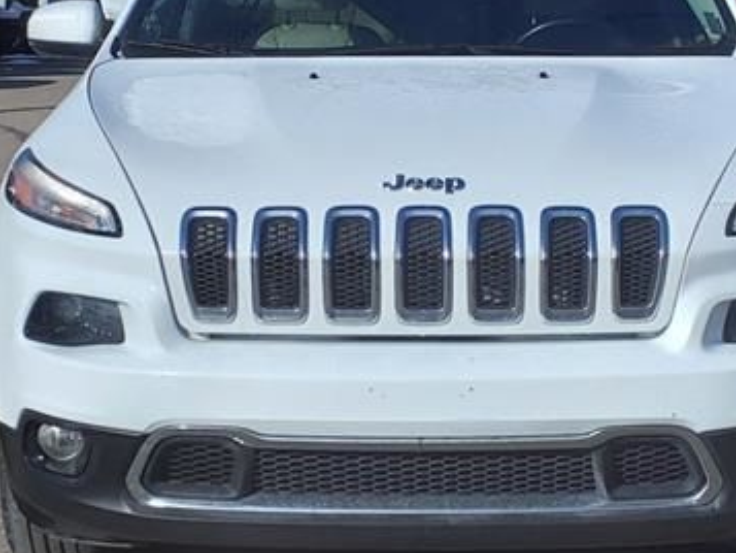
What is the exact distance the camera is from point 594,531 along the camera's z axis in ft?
11.6

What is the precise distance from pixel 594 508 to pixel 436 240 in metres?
0.65

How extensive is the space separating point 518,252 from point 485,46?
1369 millimetres

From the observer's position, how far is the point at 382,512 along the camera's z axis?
355 centimetres

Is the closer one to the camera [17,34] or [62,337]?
[62,337]

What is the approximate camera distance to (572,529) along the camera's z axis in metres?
3.53

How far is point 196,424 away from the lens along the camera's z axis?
11.6 ft

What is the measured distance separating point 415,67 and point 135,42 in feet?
2.93

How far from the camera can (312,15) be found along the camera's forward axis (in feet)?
16.3

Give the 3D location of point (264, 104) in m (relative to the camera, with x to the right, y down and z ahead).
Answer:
(-0.25, -0.42, 4.14)

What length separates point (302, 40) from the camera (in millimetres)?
4887

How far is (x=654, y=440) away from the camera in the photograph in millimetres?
3539

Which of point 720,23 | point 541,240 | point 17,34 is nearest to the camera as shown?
point 541,240

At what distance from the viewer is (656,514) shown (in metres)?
3.55

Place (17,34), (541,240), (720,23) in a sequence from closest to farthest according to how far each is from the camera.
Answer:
(541,240) < (720,23) < (17,34)

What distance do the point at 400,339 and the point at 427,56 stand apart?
132 cm

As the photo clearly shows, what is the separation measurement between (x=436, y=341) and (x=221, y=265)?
477 millimetres

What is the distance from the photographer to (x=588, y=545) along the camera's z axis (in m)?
3.57

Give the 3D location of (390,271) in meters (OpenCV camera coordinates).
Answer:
(0.05, -0.01, 3.54)

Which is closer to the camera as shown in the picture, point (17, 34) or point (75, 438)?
point (75, 438)

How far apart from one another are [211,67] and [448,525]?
161cm

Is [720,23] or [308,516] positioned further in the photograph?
[720,23]

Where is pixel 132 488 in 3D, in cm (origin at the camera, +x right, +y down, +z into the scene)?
(-50, 45, 363)
